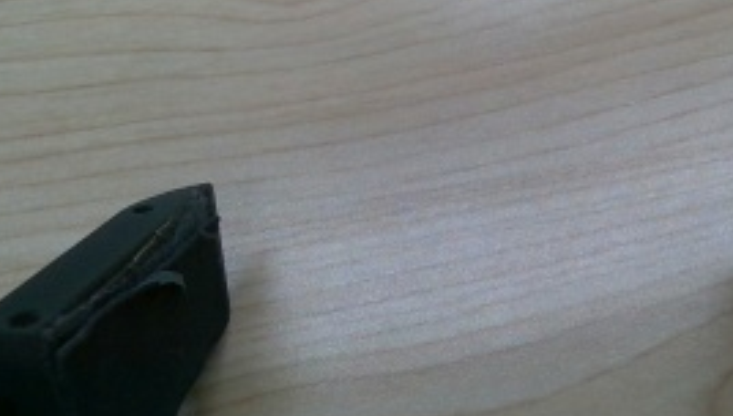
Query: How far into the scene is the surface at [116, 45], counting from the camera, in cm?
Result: Roughly 12.8 cm from the viewpoint.
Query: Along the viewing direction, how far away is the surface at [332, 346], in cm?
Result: Estimated at 9.7 cm.
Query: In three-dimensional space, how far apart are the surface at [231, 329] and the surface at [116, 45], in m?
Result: I get 0.066 m.
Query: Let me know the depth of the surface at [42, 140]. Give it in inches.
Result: I'd say 4.7 in.
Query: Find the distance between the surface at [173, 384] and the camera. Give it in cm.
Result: I'd estimate 7.7 cm.
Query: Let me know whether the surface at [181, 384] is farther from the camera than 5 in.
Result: No.
